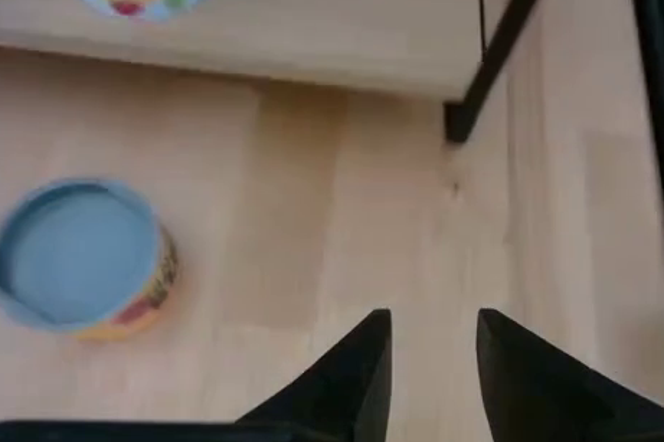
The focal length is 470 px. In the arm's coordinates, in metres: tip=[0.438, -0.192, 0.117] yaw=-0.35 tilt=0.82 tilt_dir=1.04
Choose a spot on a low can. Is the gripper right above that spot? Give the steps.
Low can: at (82, 255)
Spot straight below the gripper: (364, 397)
Gap right in the picture ~ -0.122 m
Gap up in the picture ~ 0.049 m
Picture right, in the arm's axes = (cos(yaw), sin(yaw)) = (cos(-0.35), sin(-0.35)) = (0.939, -0.343)
Picture up, in the arm's axes = (-sin(yaw), cos(yaw)) = (0.343, 0.939)
Move = gap right * picture right + gap up * picture up = -0.122 * (0.939, -0.343) + 0.049 * (0.343, 0.939) = (-0.098, 0.088) m
Goal = tip + move = (0.438, -0.192) + (-0.098, 0.088) = (0.340, -0.104) m
Distance to move = sqrt((-0.098)**2 + 0.088**2) = 0.132 m
Lined up (within 0.02 m)? 0.132 >= 0.02, so no
